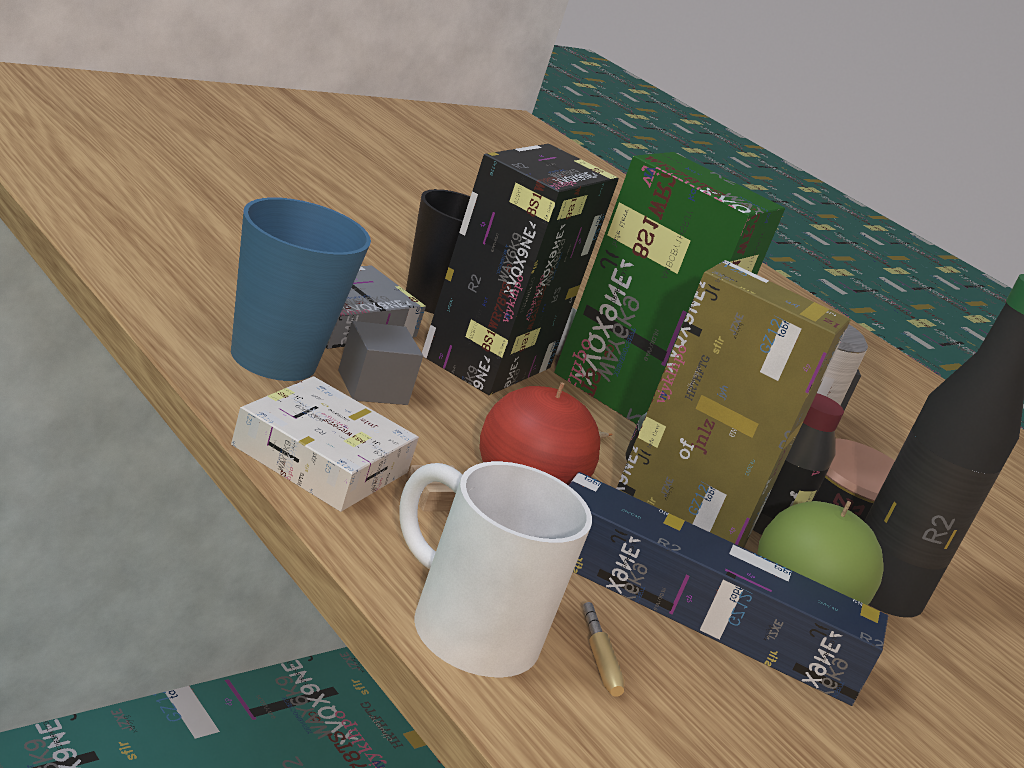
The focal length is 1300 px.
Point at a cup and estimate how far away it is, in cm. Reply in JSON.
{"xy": [292, 284], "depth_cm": 83.4}
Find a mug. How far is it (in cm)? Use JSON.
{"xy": [492, 565], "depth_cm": 64.1}
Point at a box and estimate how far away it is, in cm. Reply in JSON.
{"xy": [324, 442], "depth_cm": 76.9}
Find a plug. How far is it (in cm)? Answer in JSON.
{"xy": [604, 653], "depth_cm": 70.1}
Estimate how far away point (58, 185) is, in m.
1.045
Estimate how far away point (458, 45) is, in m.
1.589
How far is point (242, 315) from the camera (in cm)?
86.1
